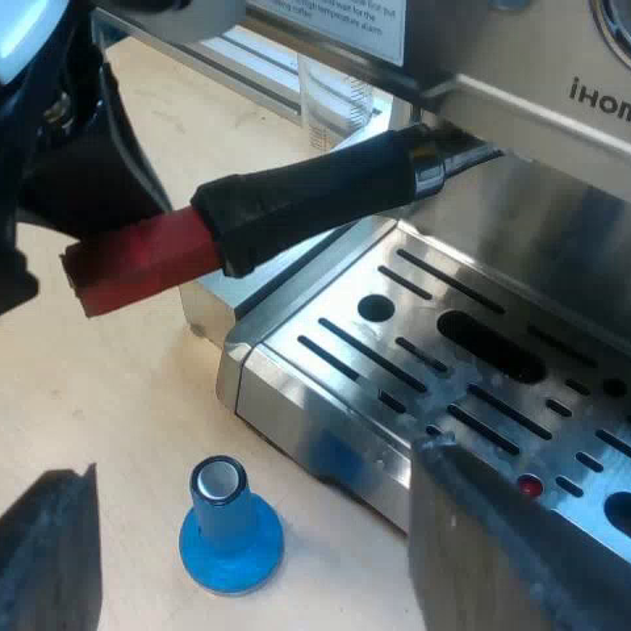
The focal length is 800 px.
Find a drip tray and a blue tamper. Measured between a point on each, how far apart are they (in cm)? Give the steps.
Drip tray: at (413, 347), depth ≈ 39.3 cm
Blue tamper: at (232, 533), depth ≈ 35.7 cm
Difference across the image ≈ 12.0 cm
Depth difference = 39.3 − 35.7 = 3.6 cm
Total distance = √(difference across the image² + depth difference²) = √(12.0² + 3.6²) = 12.5 cm
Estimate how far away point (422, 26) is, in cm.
21.9
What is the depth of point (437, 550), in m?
0.108
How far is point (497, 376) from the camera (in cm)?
37.9
